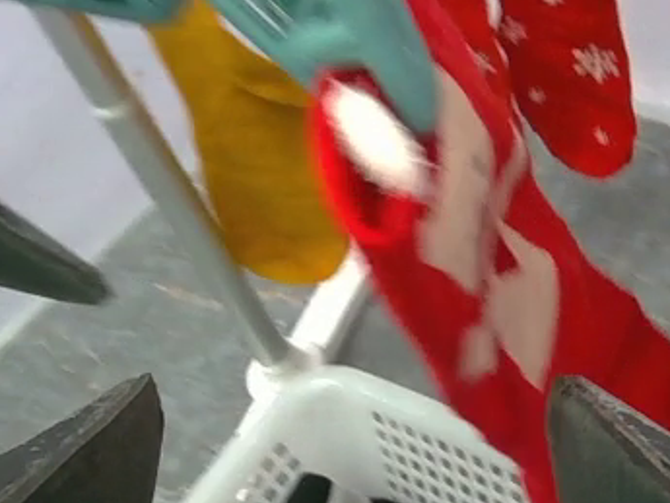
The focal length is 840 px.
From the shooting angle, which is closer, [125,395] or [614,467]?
[614,467]

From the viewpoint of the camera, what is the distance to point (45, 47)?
0.76 meters

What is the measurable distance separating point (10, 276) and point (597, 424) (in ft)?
0.64

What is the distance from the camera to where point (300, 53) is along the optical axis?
13.2 centimetres

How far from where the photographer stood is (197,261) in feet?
1.61

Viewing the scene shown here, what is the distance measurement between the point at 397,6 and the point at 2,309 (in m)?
0.72

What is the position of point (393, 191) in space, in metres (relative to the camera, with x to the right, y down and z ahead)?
(0.010, -0.010, 0.144)

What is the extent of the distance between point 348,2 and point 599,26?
32.3cm

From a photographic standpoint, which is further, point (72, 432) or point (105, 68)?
point (105, 68)

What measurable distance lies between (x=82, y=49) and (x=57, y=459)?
32.4 cm

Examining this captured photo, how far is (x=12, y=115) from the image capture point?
759 millimetres

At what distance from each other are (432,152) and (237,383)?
1.605 feet

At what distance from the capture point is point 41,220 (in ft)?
2.66

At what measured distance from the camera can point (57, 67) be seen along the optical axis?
0.77m

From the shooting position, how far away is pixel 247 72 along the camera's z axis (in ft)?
1.33

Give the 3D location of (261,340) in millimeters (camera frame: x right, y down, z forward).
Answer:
(-46, 58, 536)

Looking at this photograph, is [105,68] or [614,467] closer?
[614,467]

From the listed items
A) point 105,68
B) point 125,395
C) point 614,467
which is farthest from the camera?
point 105,68

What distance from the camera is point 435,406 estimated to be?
0.42 metres

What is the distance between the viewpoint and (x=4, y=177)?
773 millimetres

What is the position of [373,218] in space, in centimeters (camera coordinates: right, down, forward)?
(0.7, -0.6, 14.7)

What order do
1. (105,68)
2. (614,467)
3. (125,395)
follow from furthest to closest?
(105,68) → (125,395) → (614,467)

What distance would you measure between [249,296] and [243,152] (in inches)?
4.32
